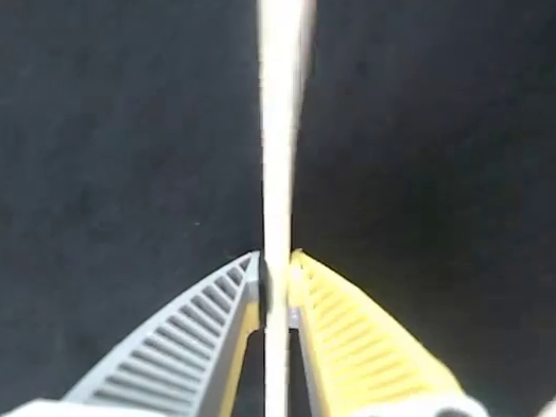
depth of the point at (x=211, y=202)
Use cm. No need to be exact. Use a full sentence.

The distance between the lens and the point at (x=211, y=202) is 10 cm.

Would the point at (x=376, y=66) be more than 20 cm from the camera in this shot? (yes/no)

No.

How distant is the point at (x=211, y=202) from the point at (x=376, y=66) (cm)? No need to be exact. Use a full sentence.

The distance separating the point at (x=376, y=66) and the point at (x=211, y=202) is roughly 4 cm.

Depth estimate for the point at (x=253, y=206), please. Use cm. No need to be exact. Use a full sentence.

The point at (x=253, y=206) sits 11 cm from the camera.

